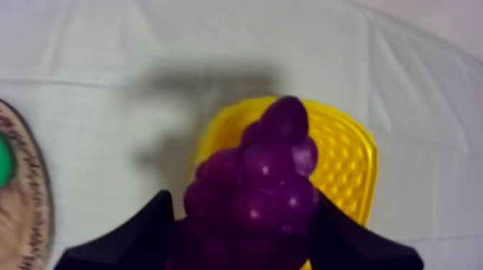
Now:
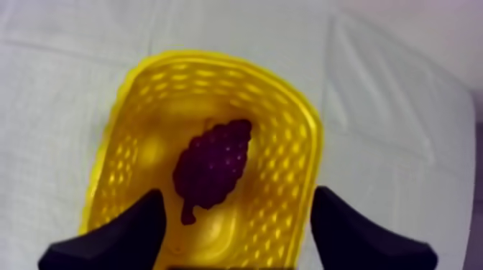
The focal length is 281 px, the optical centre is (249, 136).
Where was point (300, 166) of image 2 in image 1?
[358, 183]
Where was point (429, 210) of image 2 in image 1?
[463, 197]
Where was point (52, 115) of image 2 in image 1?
[117, 148]
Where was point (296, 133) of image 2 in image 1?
[353, 152]
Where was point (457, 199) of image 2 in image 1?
out of view
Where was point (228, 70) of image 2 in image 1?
hidden
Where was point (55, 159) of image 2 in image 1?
[127, 189]
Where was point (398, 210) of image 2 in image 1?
[436, 200]
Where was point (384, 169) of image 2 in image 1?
[424, 164]
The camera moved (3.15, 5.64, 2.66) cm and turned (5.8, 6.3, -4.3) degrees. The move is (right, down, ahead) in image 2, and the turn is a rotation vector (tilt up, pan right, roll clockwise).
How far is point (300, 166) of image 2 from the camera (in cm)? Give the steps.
Match in image 1: (358, 183)
Lens distortion: too large to triangulate
Depth by eye ~ 25.0 cm
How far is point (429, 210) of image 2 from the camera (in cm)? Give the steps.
Match in image 1: (463, 197)
Lens distortion: too large to triangulate
Depth by eye ~ 41.0 cm
